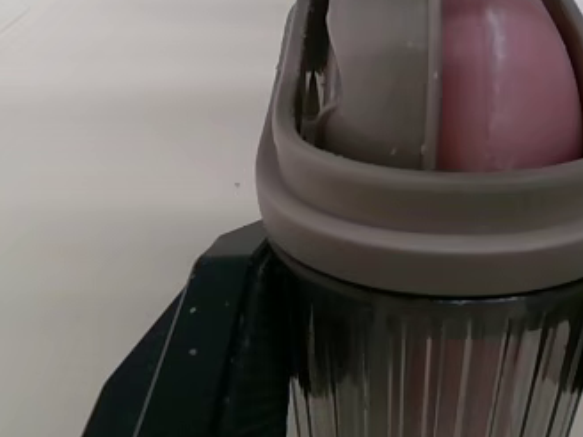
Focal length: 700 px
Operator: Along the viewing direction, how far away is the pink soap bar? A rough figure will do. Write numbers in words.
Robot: seven centimetres
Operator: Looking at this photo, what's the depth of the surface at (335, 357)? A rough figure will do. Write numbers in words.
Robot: eight centimetres
